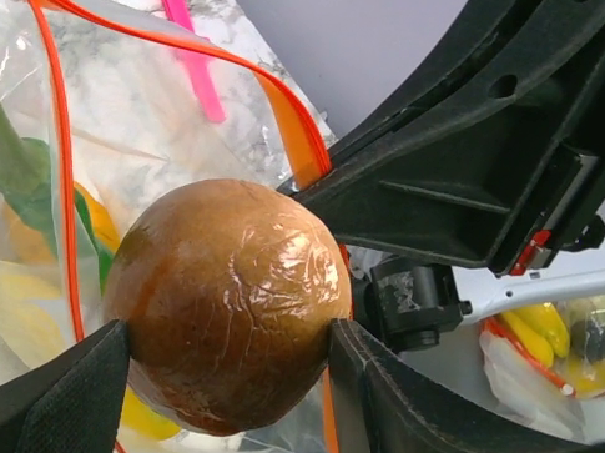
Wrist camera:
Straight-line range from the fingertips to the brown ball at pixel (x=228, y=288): 2.5 cm.
